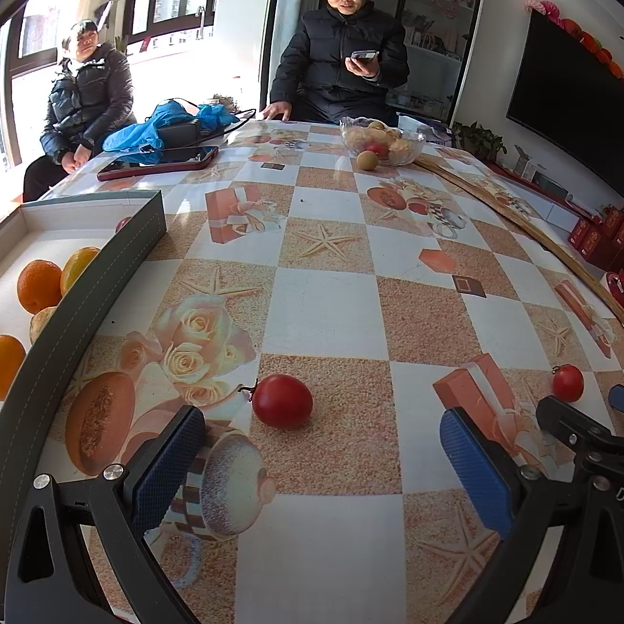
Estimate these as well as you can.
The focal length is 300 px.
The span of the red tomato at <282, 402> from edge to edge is 2.3 cm.
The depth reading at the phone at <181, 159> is 29.2 cm.
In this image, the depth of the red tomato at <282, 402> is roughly 10.7 cm.
